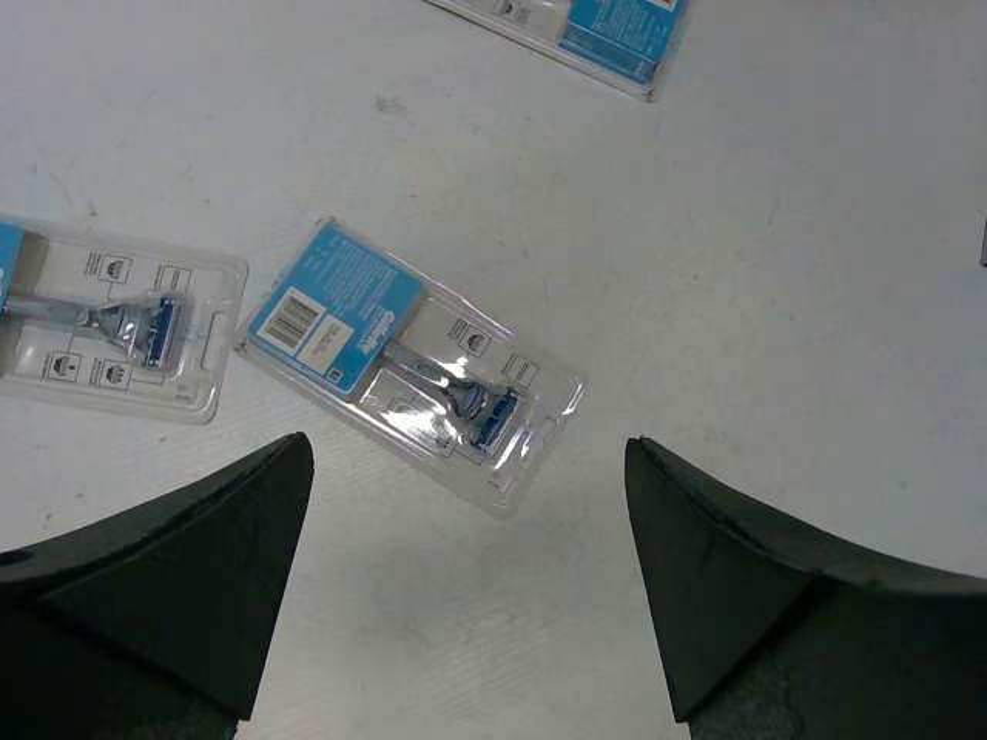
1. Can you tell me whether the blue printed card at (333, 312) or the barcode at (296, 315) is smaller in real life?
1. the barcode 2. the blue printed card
1.
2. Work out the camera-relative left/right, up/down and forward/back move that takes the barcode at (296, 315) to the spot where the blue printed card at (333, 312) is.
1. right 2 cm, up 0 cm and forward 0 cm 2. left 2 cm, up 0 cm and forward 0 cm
1.
